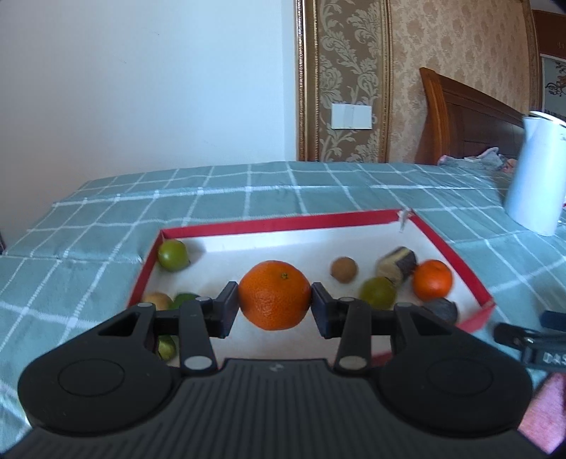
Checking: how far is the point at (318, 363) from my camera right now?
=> About 2.4 in.
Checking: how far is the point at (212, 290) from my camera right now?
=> About 9.7 in.
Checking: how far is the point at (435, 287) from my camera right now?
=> About 8.1 in.
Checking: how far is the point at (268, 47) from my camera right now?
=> About 28.1 in.
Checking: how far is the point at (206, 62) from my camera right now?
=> About 26.7 in.
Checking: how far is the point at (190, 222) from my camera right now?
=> About 14.6 in.
